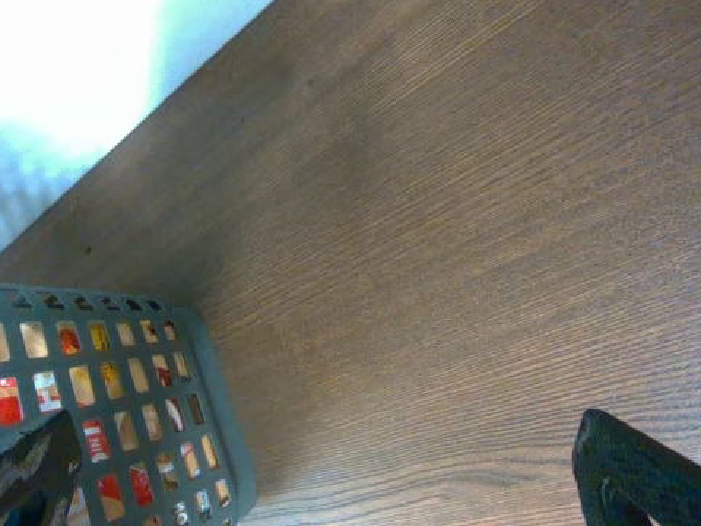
What depth would a depth sensor at the camera report for the basket located at x=216, y=428 in m?
Approximately 0.399 m
How far is the wooden tabletop located at x=484, y=219 from where the picture was taken in m?
Approximately 0.325 m
Would you say the spot at pixel x=449, y=482 is behind the spot at pixel x=63, y=212, depth-wise, from the camera's view?
No
Is the camera closer to the spot at pixel x=120, y=276 than to the spot at pixel x=570, y=170?
No
